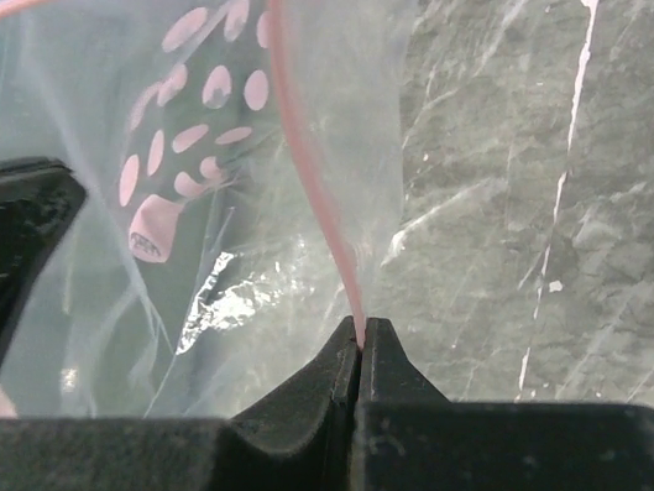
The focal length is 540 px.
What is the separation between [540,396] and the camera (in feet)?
0.922

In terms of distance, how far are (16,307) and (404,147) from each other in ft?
0.916

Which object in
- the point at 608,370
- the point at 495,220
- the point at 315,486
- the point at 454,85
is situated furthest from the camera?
the point at 454,85

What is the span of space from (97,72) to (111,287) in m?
0.179

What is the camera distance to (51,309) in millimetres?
483

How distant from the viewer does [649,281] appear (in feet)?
0.806

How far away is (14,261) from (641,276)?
256 mm

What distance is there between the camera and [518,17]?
1.046 feet

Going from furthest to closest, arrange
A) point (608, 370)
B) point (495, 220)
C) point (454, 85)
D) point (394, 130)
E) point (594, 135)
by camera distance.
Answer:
point (394, 130)
point (454, 85)
point (495, 220)
point (594, 135)
point (608, 370)

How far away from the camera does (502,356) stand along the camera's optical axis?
0.989ft

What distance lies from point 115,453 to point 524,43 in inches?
13.28

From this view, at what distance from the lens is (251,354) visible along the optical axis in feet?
1.549

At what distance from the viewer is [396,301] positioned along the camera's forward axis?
36.7cm

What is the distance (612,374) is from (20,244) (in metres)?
0.255

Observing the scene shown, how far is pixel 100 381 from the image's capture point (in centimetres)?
50.4

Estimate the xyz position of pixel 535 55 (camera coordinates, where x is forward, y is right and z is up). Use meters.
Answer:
(0.307, 0.123, 0.112)

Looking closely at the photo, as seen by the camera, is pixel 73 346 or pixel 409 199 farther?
pixel 73 346

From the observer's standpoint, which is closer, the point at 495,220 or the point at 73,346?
the point at 495,220

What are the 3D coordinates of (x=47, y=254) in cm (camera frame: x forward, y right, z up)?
(15.4, -7.5, -0.3)

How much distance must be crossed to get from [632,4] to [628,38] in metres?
0.019

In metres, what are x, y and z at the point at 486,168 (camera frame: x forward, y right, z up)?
(0.324, 0.099, 0.047)

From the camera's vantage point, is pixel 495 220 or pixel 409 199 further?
pixel 409 199

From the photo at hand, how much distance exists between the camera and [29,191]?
5.71 inches
